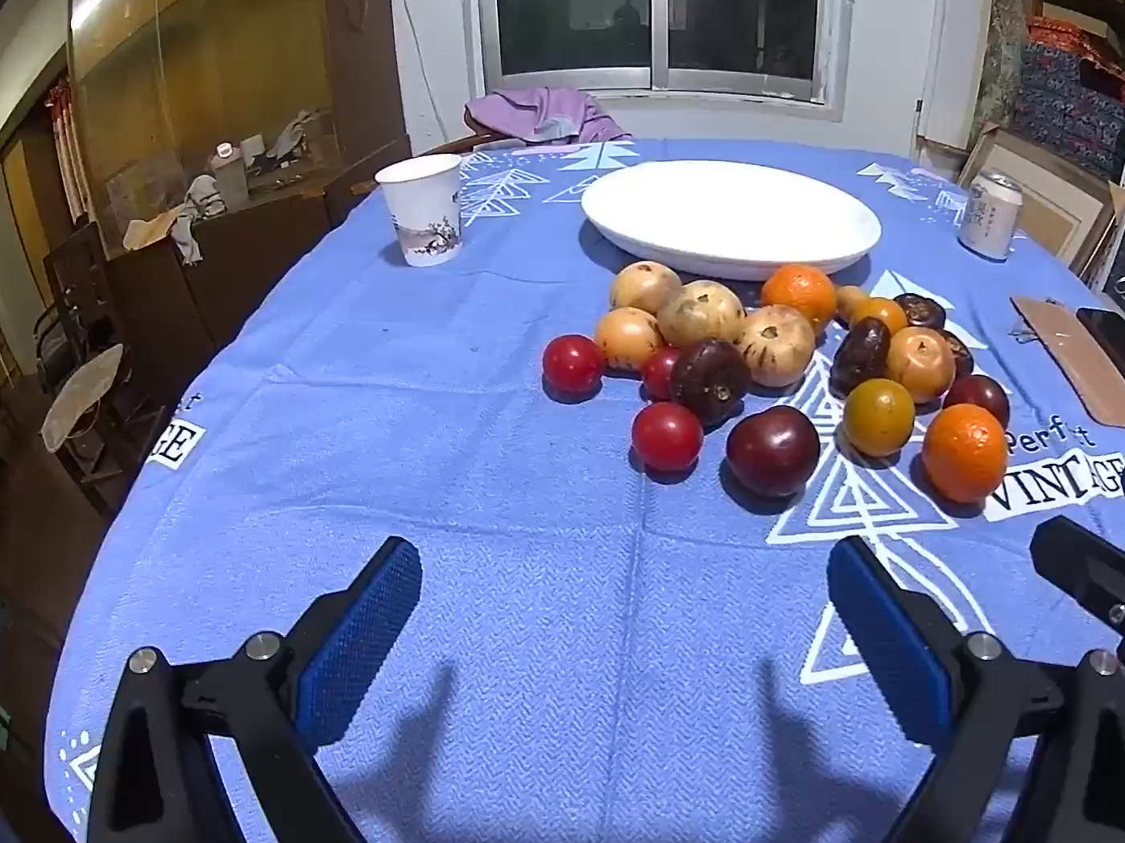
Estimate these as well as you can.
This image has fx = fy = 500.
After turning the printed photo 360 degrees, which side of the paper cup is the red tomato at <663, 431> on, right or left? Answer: Right
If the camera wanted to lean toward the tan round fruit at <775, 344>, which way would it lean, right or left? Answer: Right
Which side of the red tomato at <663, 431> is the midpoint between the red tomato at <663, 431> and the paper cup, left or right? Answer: Left
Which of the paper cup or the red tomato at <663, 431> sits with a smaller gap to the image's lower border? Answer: The red tomato
